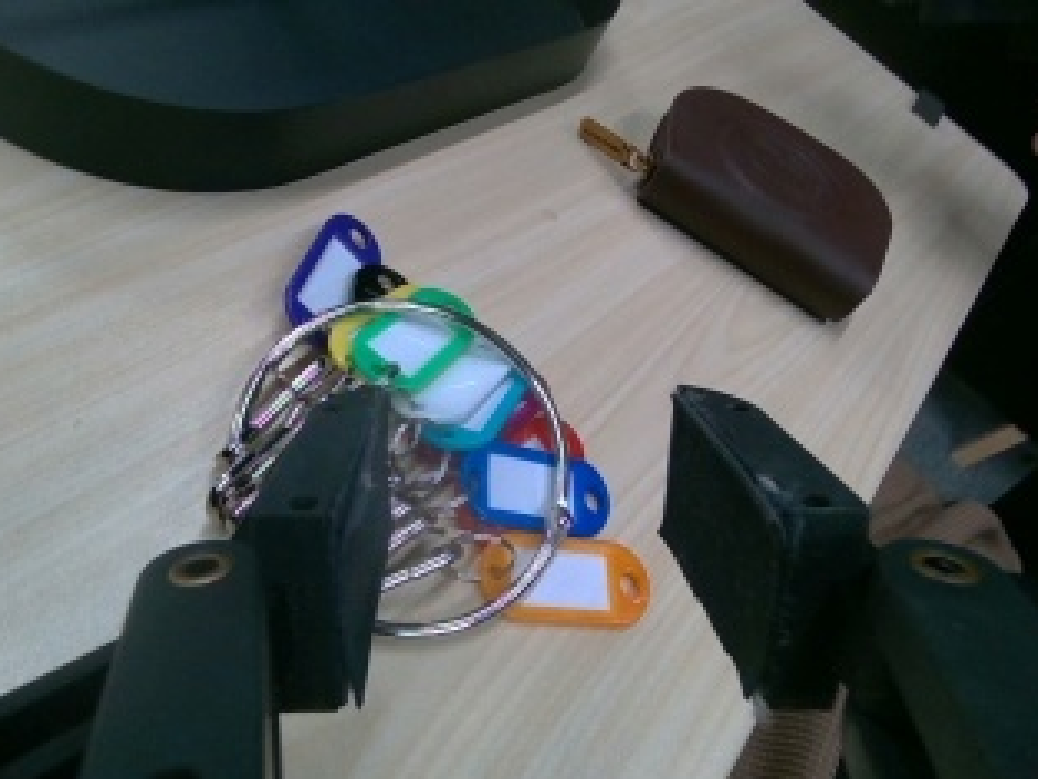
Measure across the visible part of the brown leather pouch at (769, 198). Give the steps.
True size ≈ 10.5 cm
Edges: (658, 126), (881, 270)
Apparent size = √((881 − 658)² + (270 − 126)²) = 265 px
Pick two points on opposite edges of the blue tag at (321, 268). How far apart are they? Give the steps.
True size ≈ 1.5 cm
Edges: (305, 256), (350, 290)
Apparent size = √((350 − 305)² + (290 − 256)²) = 56 px
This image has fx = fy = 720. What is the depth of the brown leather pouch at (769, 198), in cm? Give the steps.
Distance from the camera = focal length × true size ÷ apparent size = 720 × 10.5 ÷ 265 = 28.5 cm
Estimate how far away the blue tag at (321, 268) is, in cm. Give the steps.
Distance from the camera = focal length × true size ÷ apparent size = 720 × 1.5 ÷ 56 = 19.3 cm
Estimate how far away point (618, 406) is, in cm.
22.7
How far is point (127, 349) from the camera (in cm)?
17.5
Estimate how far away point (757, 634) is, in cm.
7.6
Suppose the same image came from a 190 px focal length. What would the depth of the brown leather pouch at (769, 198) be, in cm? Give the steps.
Distance from the camera = focal length × true size ÷ apparent size = 190 × 10.5 ÷ 265 = 7.5 cm
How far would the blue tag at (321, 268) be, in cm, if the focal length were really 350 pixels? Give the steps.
Distance from the camera = focal length × true size ÷ apparent size = 350 × 1.5 ÷ 56 = 9.4 cm
